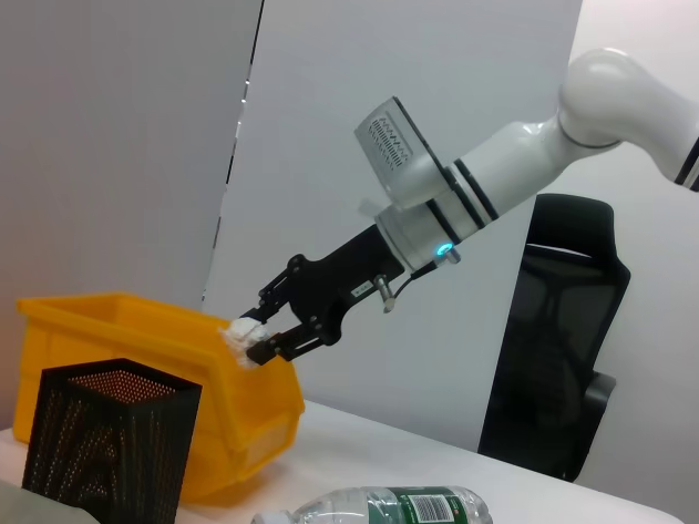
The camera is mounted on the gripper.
depth of the point at pixel (242, 334) Answer: 22.5 inches
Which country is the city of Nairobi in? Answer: Kenya
Can you tell if the spot at pixel (173, 487) is more than 9.7 inches away from the camera? Answer: Yes
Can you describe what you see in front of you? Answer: A white robot arm with a black gripper is holding a small, crumpled white item near a yellow bin. A black mesh holder and a clear plastic bottle with a green label are on the white table too. Behind them are pale panels and a black chair.
Find the depth of the spot at pixel (283, 85). Answer: 34.8 inches
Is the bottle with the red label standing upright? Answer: No, its label is green, and it's lying on its side.
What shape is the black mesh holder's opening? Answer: Its opening has straight edges and corners, rather than being round.
I want to know how far the spot at pixel (589, 461) is from the camera. Answer: 94.1 inches
